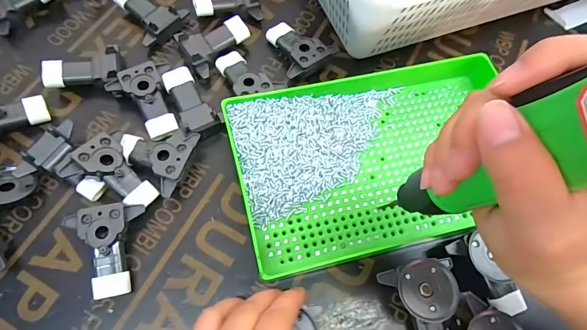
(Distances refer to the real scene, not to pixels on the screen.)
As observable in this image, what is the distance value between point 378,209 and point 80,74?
0.29 metres

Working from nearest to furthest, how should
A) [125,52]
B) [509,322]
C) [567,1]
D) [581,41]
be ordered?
[581,41] → [509,322] → [125,52] → [567,1]

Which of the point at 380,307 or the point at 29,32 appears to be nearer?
the point at 380,307

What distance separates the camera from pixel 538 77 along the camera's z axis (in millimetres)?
141

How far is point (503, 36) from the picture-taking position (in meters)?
0.41

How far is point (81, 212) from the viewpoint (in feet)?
0.87

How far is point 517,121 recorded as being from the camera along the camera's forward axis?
0.461ft

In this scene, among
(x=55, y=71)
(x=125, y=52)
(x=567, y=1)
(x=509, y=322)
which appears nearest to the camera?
(x=509, y=322)

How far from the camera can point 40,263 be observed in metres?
0.27

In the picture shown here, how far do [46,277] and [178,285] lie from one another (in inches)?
3.86

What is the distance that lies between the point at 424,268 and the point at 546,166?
15.9cm

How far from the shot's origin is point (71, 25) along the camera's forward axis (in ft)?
1.21

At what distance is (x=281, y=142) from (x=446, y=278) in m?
0.16

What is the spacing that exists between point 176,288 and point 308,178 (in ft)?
0.43

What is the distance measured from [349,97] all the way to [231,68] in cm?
11.4

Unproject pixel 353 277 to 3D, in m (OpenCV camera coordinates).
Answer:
(0.047, 0.088, 0.291)

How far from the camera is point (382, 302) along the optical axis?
28.6 cm

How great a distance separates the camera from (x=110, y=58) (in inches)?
13.04

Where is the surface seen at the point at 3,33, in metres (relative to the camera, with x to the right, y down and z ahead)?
(-0.279, -0.126, 0.347)

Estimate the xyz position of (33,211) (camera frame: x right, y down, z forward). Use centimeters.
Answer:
(-21.1, 3.8, 29.0)

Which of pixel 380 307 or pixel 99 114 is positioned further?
pixel 99 114

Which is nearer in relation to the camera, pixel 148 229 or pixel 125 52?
pixel 148 229

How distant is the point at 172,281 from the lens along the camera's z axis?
0.899 ft
